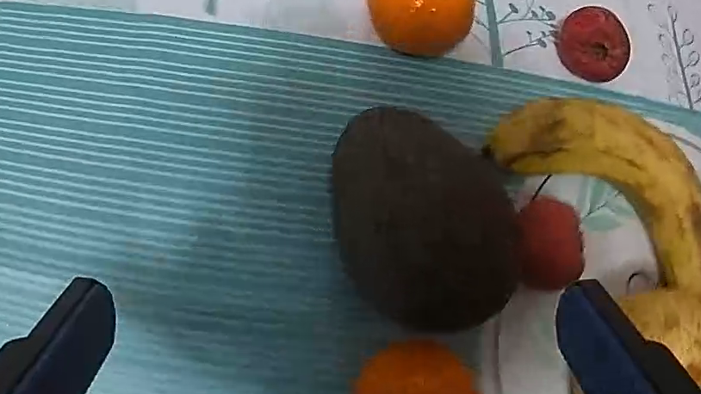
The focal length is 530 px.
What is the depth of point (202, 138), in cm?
19.5
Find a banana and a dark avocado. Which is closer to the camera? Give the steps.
Banana: at (549, 135), depth: about 19.1 cm
Dark avocado: at (425, 228), depth: about 14.4 cm
Depths: 14.4 < 19.1
Closer: dark avocado
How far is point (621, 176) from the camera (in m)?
0.20
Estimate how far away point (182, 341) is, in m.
0.17
